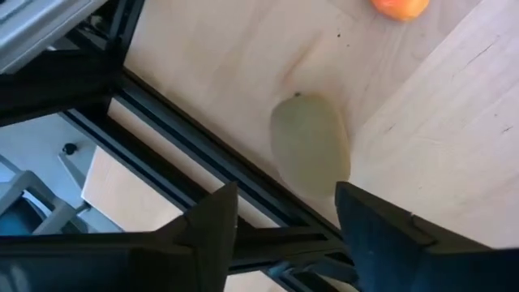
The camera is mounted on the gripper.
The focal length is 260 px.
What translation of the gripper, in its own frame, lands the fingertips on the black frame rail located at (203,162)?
Move the gripper 5.7 centimeters to the left, 3.1 centimeters down and 9.9 centimeters forward.
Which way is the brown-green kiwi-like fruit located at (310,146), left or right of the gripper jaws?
Right, no doubt.
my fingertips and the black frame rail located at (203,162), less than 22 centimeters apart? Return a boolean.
true
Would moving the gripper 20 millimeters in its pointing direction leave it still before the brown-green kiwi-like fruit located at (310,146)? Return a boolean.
true
